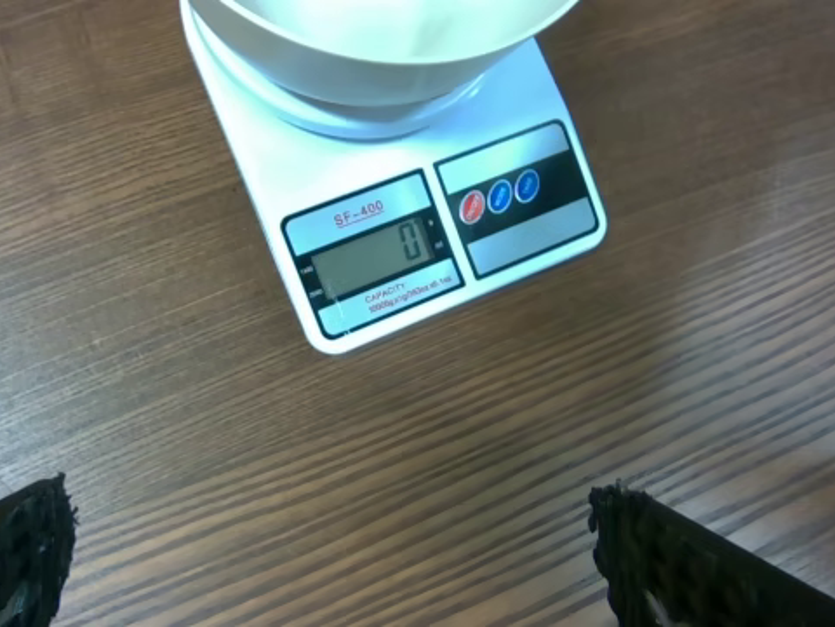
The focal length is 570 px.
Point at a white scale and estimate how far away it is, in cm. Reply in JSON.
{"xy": [418, 218], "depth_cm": 24.7}
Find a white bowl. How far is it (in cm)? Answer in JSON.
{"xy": [402, 67], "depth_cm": 16.7}
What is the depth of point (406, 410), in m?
0.257
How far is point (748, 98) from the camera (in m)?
0.302
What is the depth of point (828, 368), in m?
0.290
